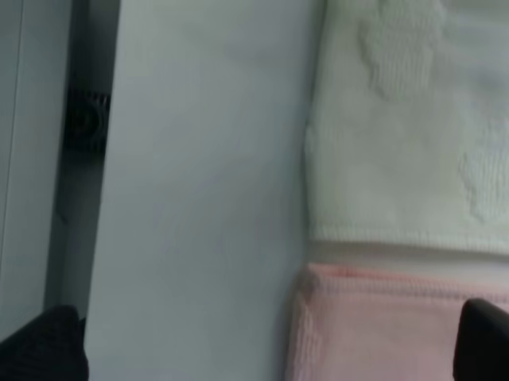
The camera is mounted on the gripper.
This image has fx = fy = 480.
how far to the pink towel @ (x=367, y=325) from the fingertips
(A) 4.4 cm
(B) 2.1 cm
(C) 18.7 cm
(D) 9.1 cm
D
